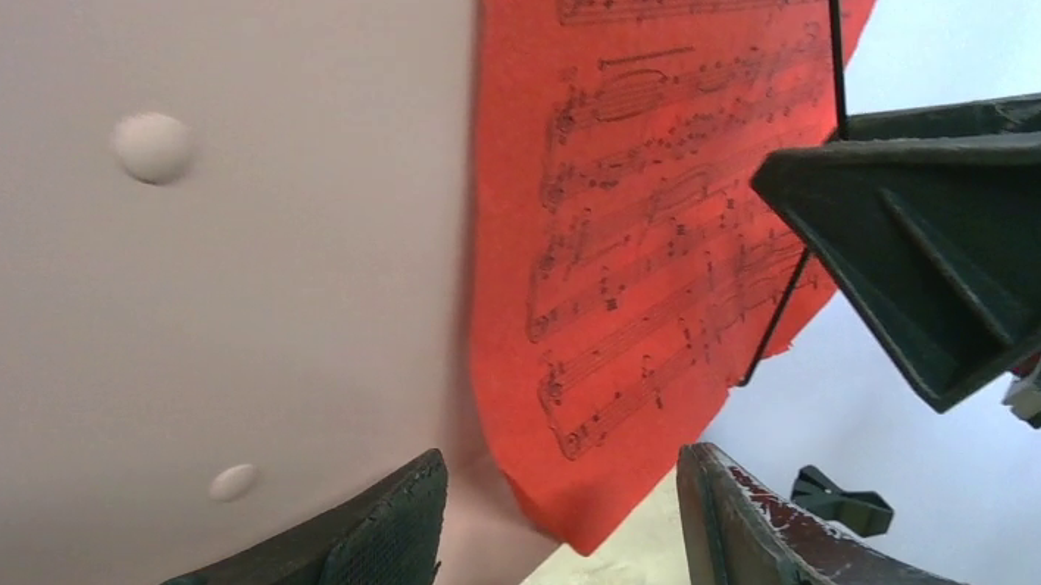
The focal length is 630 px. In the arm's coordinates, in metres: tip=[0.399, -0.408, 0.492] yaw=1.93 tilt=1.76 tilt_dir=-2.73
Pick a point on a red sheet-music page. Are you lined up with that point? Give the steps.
Red sheet-music page: pixel (649, 85)
Going straight down, the gripper lands at: (547, 539)
Gap right in the picture ≈ 0.001 m
Gap up in the picture ≈ 0.053 m
Picture right, in the arm's axes = (cos(yaw), sin(yaw)) = (cos(1.93), sin(1.93)) = (-0.352, 0.936)
Picture up, in the arm's axes = (-sin(yaw), cos(yaw)) = (-0.936, -0.352)
Move = gap right × picture right + gap up × picture up = 0.001 × (-0.352, 0.936) + 0.053 × (-0.936, -0.352) = (-0.050, -0.018) m
Goal = tip + move = (0.399, -0.408) + (-0.050, -0.018) = (0.349, -0.426) m
Length of the move = √((-0.050)² + (-0.018)²) = 0.053 m
Lined up (within 0.02 m)? 0.053 ≥ 0.02, so no
